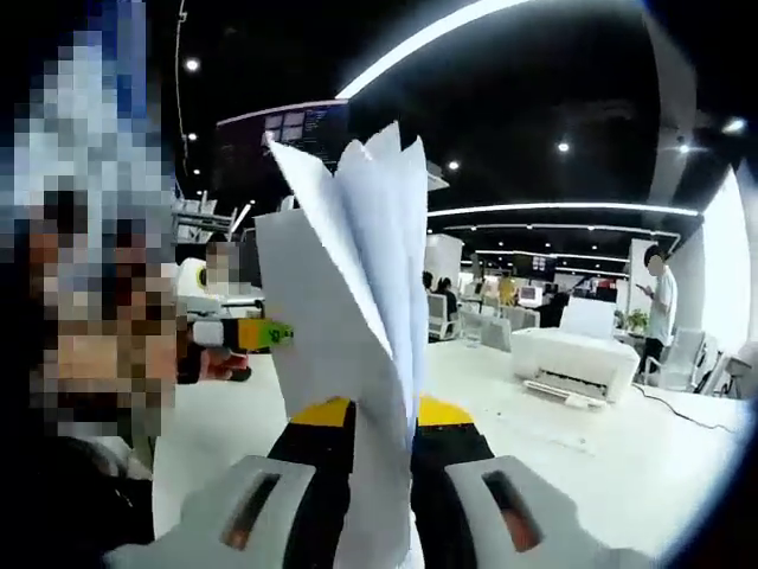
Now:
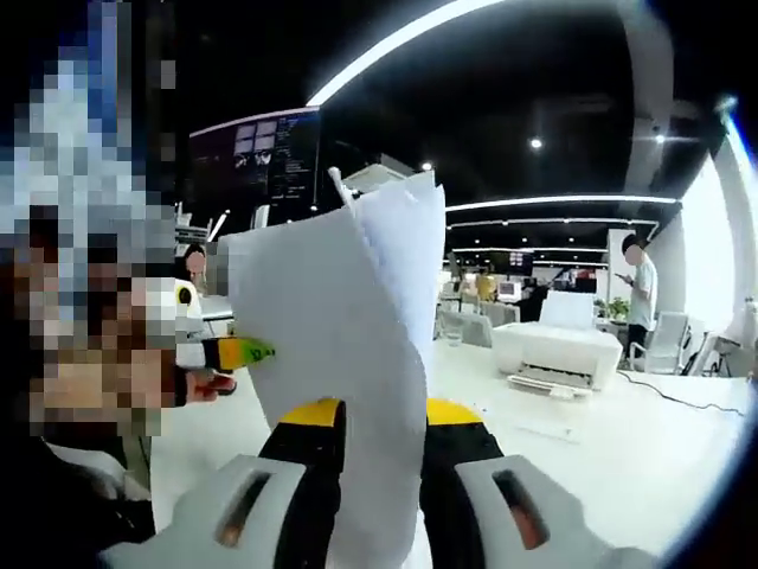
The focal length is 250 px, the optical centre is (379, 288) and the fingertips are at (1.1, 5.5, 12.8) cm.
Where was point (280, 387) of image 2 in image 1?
[298, 372]
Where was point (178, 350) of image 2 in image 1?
[195, 327]
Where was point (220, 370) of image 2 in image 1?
[237, 350]
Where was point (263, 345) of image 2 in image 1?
[282, 326]
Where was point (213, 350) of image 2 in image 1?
[233, 329]
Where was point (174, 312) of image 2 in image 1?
[190, 292]
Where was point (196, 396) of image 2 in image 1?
[208, 374]
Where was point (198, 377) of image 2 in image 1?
[213, 356]
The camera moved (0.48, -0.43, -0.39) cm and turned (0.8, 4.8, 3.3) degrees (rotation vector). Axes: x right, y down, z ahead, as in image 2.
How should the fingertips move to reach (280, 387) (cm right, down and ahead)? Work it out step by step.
Match in image 1: (298, 372)
Lens distortion: too large to triangulate
Depth by eye ≈ 18.6 cm
Right of the camera ≈ -8.4 cm
Down from the camera ≈ 8.3 cm
From the fingertips = (right, down, depth) − fingertips = (-8.4, 8.3, 18.6) − (1.1, 5.5, 12.8) = (-9.5, 2.8, 5.8) cm
Is that point where the fingertips would close? no
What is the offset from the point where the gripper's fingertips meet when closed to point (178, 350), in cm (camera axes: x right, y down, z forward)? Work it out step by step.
Match in image 1: (195, 327)
Lens distortion: too large to triangulate
Depth by eye ≈ 16.9 cm
Right of the camera ≈ -18.6 cm
Down from the camera ≈ 5.7 cm
From the fingertips = (right, down, depth) − fingertips = (-18.6, 5.7, 16.9) − (1.1, 5.5, 12.8) = (-19.7, 0.2, 4.1) cm
Is that point where the fingertips would close? no
